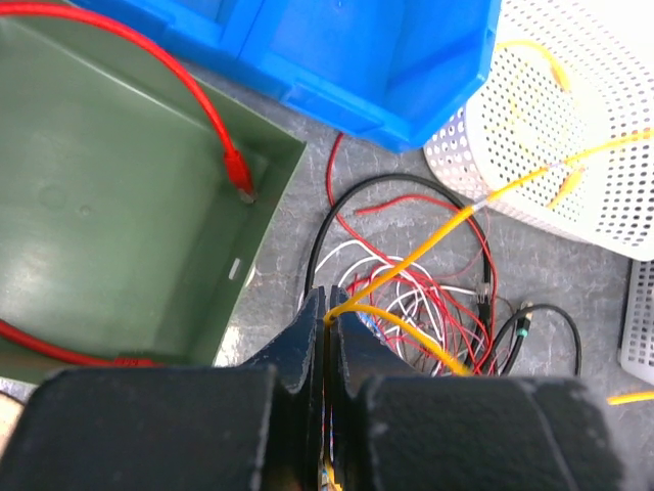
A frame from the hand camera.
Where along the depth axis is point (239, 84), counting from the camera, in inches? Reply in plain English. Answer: Maybe 11.8 inches.
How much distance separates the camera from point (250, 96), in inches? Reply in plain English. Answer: 12.0 inches or so.
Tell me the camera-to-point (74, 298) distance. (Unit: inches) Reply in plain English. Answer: That's 9.8 inches.
